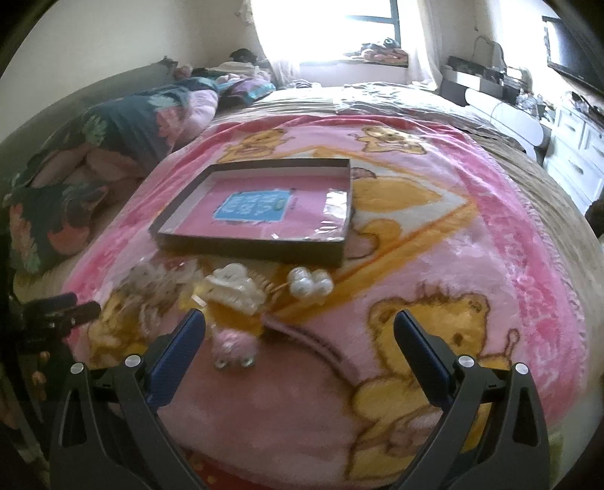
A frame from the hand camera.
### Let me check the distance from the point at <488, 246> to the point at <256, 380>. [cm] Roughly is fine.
I'd say 35 centimetres.

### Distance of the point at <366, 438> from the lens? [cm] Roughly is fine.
Around 15 centimetres.

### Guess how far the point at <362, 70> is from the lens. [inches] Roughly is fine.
81 inches or so.

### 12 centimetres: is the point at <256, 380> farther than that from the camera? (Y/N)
Y

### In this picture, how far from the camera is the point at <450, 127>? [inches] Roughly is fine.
I'd estimate 24 inches.

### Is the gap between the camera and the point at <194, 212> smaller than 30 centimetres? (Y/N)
N

